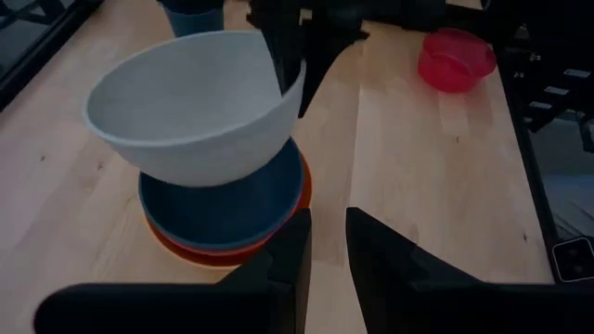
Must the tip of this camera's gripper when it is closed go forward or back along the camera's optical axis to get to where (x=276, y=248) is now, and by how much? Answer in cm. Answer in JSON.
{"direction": "back", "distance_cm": 3.7}

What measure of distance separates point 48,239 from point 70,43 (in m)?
0.346

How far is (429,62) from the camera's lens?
493mm

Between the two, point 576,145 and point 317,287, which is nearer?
point 317,287

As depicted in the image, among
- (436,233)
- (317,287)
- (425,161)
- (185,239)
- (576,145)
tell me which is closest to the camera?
(185,239)

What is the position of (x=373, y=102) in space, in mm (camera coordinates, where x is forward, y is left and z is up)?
(478, -118, 108)

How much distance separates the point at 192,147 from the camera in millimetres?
165

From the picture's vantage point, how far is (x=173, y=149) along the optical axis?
16.5 cm

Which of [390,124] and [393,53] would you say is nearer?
[390,124]

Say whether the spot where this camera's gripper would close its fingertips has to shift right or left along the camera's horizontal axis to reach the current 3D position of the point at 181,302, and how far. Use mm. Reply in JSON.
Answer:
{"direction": "left", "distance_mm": 24}

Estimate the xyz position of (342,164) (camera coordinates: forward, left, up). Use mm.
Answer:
(411, -58, 8)

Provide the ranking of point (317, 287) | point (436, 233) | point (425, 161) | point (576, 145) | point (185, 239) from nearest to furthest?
point (185, 239)
point (317, 287)
point (436, 233)
point (425, 161)
point (576, 145)

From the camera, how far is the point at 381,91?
1.621 ft

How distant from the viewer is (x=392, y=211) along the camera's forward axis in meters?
0.381

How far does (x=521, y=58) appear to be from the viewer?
0.613 m

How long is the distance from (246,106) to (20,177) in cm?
31.0

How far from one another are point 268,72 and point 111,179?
254 mm

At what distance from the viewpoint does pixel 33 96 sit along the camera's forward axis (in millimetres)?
426

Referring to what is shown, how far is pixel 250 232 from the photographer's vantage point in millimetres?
268

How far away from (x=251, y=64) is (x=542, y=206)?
41.9 centimetres

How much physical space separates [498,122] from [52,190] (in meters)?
0.638

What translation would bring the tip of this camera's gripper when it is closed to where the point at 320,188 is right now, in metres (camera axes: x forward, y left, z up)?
(0.279, -0.017, -0.005)

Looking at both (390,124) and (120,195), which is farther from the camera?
(390,124)

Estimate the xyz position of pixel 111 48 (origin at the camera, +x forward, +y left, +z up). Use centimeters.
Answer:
(49.1, 30.9, 20.0)

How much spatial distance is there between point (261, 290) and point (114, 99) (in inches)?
9.41

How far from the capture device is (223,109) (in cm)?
27.4

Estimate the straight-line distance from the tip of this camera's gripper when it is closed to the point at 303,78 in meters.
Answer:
0.130
